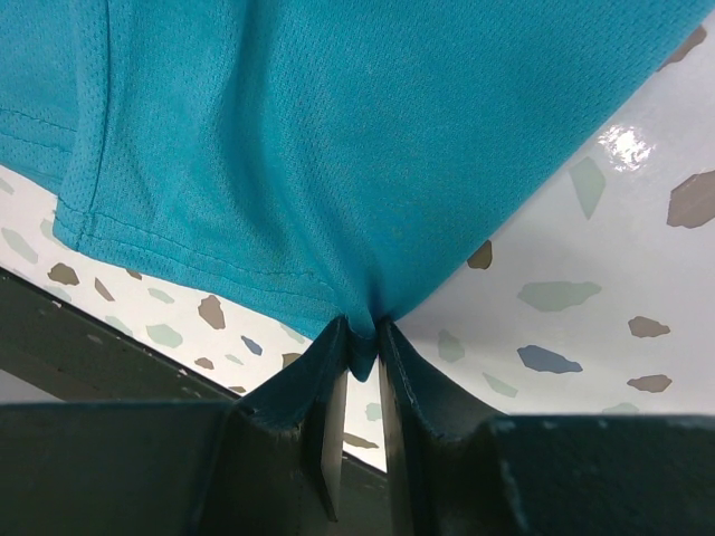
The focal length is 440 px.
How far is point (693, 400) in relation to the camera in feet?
0.430

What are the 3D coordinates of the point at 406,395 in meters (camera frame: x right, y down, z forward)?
(0.007, 0.023, 0.082)

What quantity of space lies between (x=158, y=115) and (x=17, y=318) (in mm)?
182

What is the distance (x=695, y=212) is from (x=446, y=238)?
0.180ft

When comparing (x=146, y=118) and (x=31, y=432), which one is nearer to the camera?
(x=31, y=432)

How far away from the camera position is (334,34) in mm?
89

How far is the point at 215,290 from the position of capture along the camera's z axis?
5.93 inches

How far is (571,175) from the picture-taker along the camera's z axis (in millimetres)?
98

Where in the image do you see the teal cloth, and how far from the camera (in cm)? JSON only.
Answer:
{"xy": [335, 134], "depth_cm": 10.3}

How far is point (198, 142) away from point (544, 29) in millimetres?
82

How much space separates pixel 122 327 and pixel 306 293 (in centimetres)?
11.8

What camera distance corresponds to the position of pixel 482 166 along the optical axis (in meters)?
0.100

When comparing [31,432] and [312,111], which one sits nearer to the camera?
[31,432]

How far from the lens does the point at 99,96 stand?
0.368 feet

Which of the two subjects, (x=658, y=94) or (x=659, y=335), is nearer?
(x=658, y=94)

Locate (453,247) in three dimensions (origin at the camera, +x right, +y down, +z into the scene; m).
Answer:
(0.023, -0.007, 0.116)

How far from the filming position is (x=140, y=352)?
213mm

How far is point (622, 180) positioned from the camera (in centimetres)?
9.5
